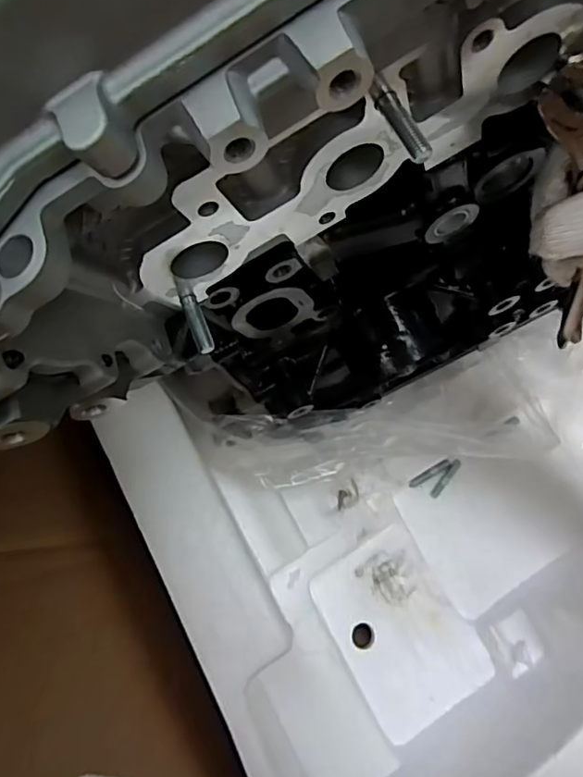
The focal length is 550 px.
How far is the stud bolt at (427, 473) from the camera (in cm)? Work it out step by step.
Endpoints: (408, 487), (451, 461)
True span ≈ 4.9 cm
Span in pixels = √((451 − 408)² + (487 − 461)²) = 50 px
Distance from the camera = focal length × true span ÷ span in pixels = 550 × 4.9 ÷ 50 = 53.9 cm
